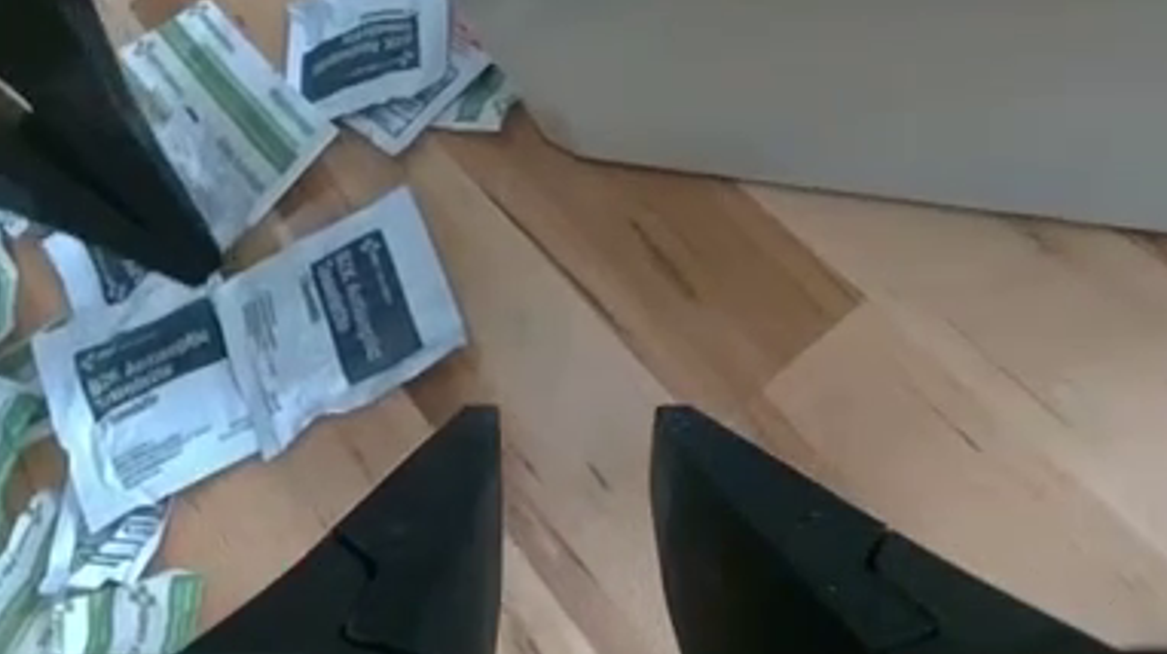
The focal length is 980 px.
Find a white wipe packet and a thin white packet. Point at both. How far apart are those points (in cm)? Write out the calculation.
White wipe packet: at (343, 322), depth ≈ 23.8 cm
Thin white packet: at (148, 404), depth ≈ 24.2 cm
Offset in the image plane ≈ 5.3 cm
Depth offset = 24.2 - 23.8 = 0.4 cm
Distance = sqrt(offset in the image plane^2 + depth offset^2) = sqrt(5.3^2 + 0.4^2) = 5.3 cm
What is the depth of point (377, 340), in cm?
23.3
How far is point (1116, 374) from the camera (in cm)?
18.3
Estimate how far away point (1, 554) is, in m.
0.235
